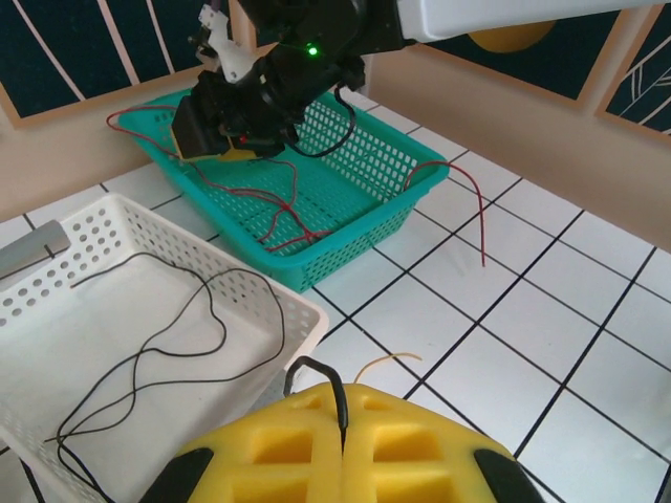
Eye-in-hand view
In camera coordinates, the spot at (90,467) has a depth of 33.2 cm.
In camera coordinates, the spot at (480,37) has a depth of 65.4 cm.
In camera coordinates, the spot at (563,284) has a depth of 49.9 cm.
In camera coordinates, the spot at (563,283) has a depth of 50.0 cm.
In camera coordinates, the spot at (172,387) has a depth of 38.2 cm.
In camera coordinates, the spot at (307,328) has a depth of 37.8 cm.
